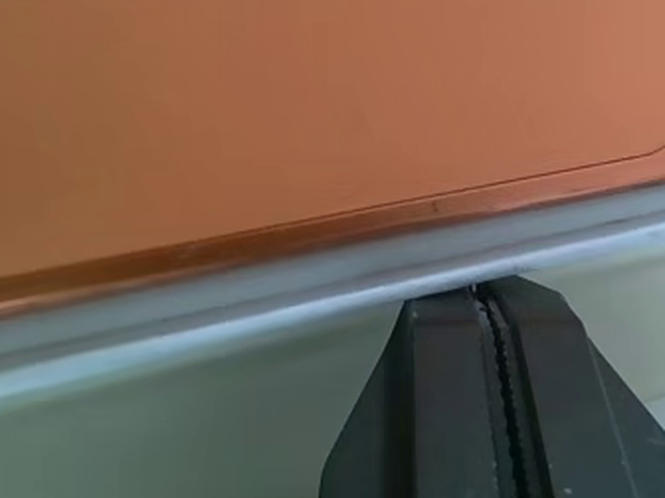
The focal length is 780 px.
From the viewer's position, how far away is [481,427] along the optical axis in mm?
65

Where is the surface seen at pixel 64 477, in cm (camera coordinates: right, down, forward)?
(-3.1, 2.6, 9.3)

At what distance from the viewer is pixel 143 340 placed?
8.0cm

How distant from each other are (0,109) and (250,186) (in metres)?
0.024

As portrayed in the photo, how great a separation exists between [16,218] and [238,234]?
0.021m

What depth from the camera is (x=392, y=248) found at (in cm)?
8.6

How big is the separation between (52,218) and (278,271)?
0.074 feet

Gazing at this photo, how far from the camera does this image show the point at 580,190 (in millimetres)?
90

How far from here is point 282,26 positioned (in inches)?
3.11

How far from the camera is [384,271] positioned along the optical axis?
0.086 m

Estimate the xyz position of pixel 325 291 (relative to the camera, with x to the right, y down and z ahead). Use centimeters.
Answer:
(-0.1, 0.5, 8.4)

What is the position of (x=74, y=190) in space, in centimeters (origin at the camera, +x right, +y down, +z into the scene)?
(-2.4, -0.6, 7.7)

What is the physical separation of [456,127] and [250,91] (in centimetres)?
2.2

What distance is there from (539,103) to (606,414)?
0.121 ft

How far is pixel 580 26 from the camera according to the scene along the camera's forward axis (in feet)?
0.283

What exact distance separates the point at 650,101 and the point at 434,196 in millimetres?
29

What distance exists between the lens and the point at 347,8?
8.0cm

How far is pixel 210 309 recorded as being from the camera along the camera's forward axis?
0.083 metres
